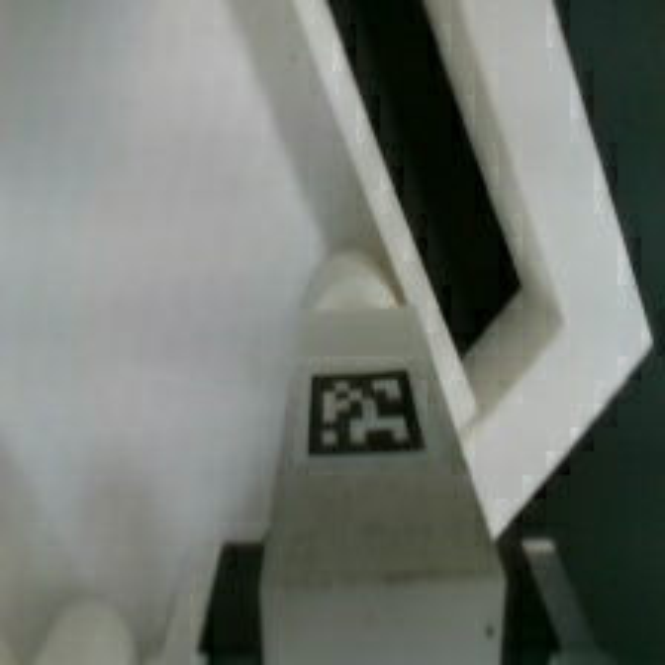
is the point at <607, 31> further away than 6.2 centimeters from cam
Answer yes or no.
yes
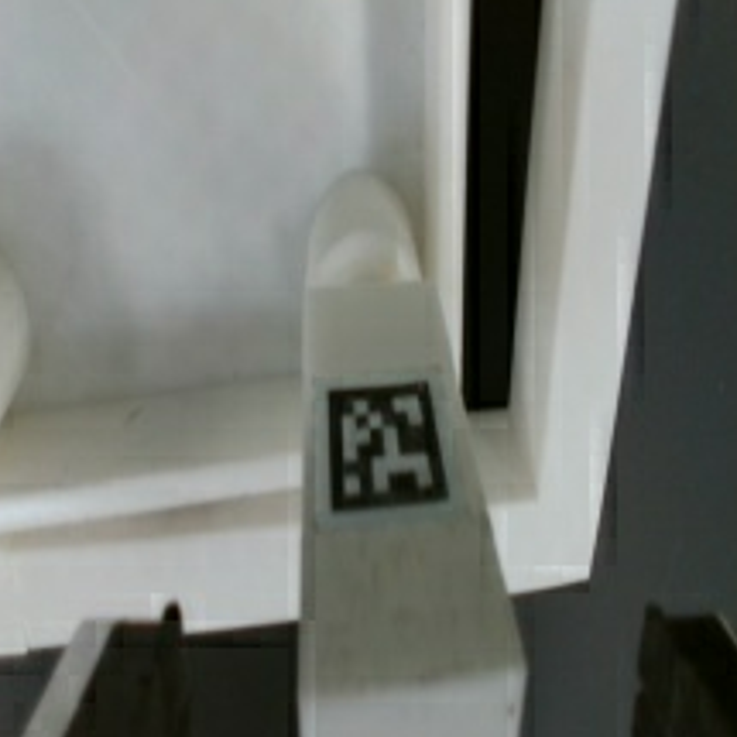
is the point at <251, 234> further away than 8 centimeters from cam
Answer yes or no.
yes
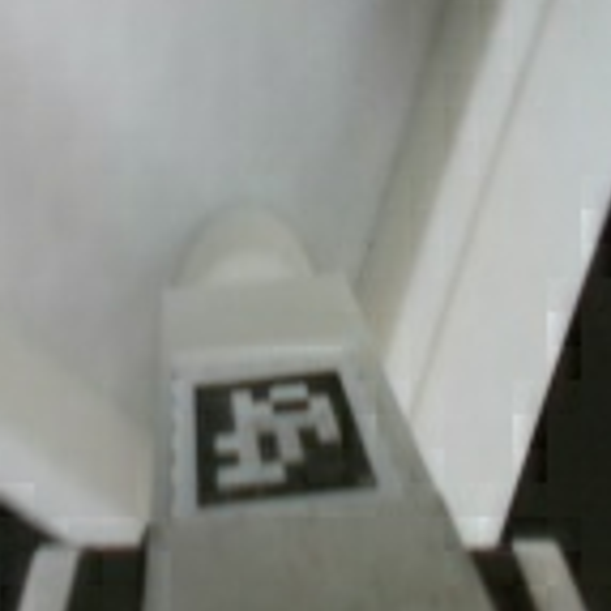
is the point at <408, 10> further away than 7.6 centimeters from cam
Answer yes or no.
yes
